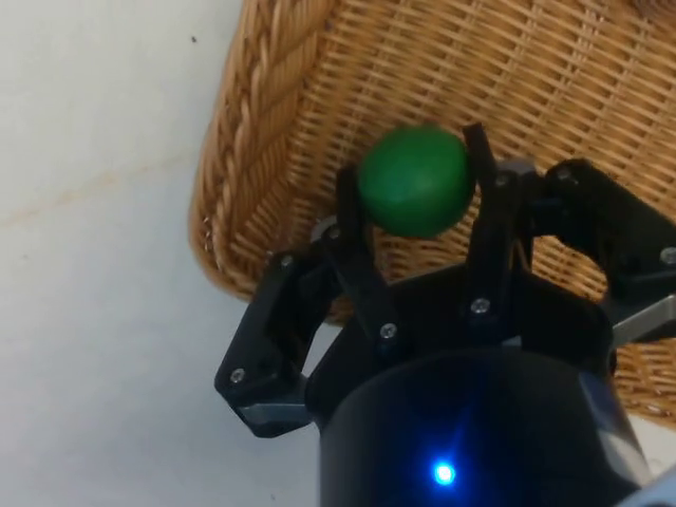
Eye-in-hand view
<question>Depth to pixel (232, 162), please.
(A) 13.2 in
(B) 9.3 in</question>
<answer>B</answer>
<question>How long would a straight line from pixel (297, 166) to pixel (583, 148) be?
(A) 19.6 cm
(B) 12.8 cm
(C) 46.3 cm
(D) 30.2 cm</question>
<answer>B</answer>
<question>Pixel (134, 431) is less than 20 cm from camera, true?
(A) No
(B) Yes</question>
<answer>A</answer>
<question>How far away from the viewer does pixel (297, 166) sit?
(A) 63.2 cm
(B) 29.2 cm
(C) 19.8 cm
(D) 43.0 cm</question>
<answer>B</answer>
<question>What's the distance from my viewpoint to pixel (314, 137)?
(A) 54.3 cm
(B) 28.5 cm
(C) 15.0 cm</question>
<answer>B</answer>
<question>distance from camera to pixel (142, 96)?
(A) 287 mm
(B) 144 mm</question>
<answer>A</answer>
